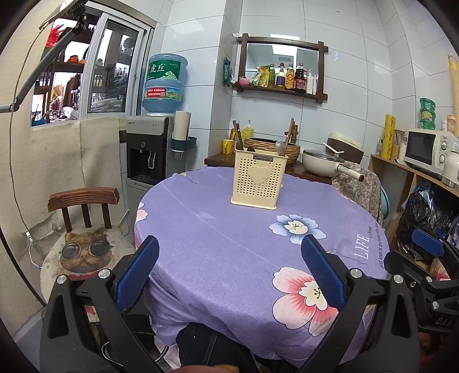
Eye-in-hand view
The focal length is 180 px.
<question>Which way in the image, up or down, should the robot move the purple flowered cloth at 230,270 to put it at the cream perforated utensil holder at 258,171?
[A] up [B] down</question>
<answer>A</answer>
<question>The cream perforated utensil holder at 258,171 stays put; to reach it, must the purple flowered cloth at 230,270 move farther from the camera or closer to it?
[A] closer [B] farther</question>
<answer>B</answer>
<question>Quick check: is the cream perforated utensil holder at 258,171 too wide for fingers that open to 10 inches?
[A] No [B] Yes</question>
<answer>A</answer>
